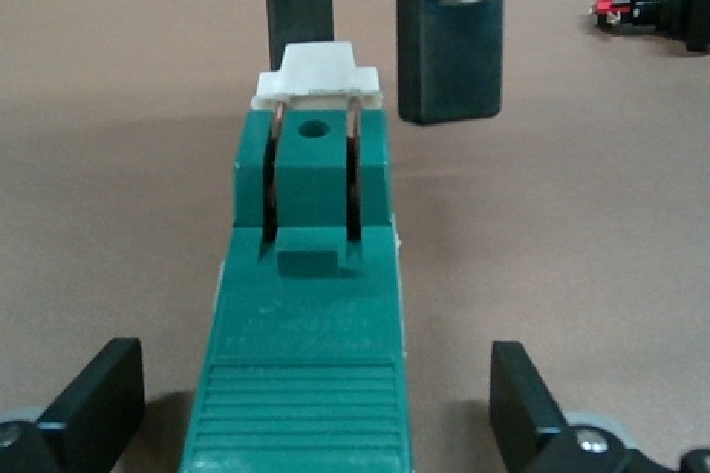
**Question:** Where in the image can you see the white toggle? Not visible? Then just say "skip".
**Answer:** (314, 72)

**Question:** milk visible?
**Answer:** no

